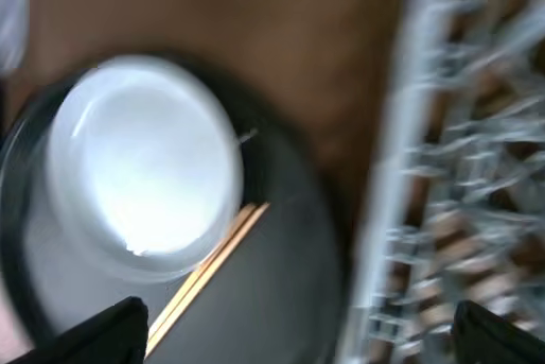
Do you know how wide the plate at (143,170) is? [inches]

Probably around 7.4 inches.

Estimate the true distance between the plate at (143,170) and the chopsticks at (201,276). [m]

Around 0.112 meters.

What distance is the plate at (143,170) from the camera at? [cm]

The depth is 31.8 centimeters.

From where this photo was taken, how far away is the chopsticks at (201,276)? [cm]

Looks like 32.0 centimeters.

